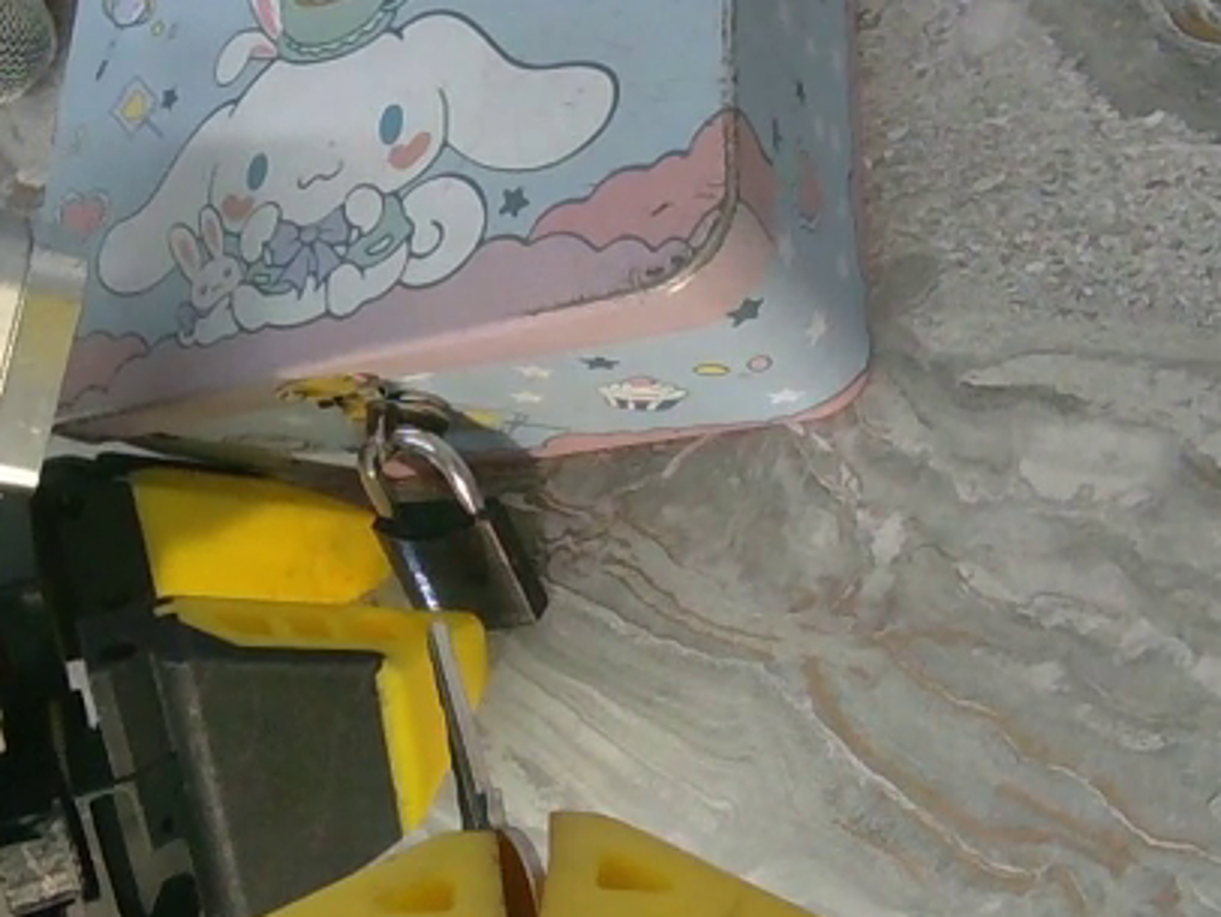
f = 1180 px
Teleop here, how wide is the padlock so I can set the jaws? ~2.4 centimetres
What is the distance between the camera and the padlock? ~24.0 centimetres
